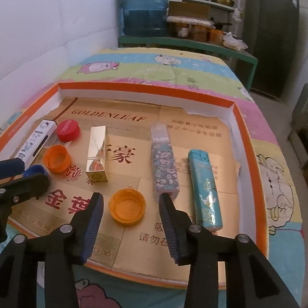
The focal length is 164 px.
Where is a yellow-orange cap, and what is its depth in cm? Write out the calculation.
Location: (126, 206)
Edge pixels: (110, 213), (145, 200)
Size in pixels = √((145 − 110)² + (213 − 200)²) = 37 px
Real size ≈ 3.1 cm
Distance = focal length × real size ÷ size in pixels = 164 × 3.1 ÷ 37 = 13.7 cm
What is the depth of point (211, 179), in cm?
13.9
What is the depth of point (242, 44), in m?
0.625
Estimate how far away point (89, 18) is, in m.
0.449
